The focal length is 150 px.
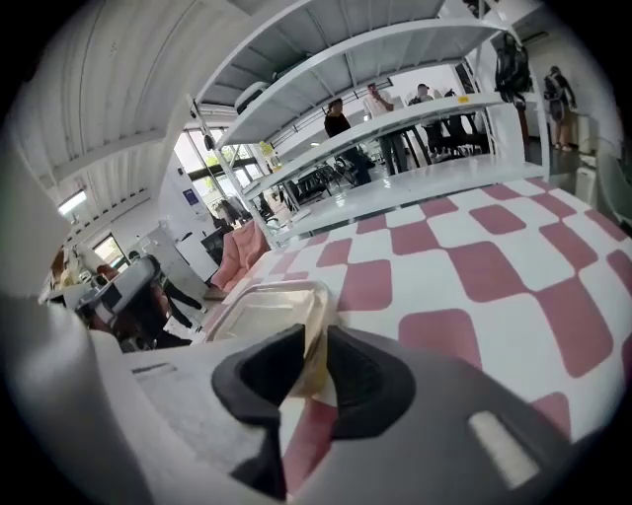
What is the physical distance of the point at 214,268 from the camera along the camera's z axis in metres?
3.152

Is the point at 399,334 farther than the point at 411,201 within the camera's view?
No

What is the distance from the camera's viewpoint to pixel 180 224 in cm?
297.4

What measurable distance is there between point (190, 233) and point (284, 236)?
10.704ft

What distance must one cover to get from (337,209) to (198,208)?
14.444 feet

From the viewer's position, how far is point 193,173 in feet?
11.711

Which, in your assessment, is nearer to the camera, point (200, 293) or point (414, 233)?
point (414, 233)

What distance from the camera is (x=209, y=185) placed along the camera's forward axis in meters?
4.129

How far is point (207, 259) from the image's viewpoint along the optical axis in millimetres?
3064

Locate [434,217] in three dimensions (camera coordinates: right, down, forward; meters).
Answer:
(0.213, -0.061, 0.225)

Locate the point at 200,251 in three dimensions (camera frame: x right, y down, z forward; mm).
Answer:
(-2719, -7, 2965)

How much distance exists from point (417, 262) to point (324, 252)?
18.6 cm

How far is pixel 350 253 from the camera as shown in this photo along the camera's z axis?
270 mm

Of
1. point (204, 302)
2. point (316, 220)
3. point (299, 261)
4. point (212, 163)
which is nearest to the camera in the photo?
point (299, 261)

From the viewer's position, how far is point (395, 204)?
0.748m

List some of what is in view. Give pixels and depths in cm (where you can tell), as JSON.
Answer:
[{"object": "table", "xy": [473, 266]}, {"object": "container", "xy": [261, 312], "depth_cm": 20.0}]

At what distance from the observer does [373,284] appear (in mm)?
187

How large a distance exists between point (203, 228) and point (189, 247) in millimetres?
990
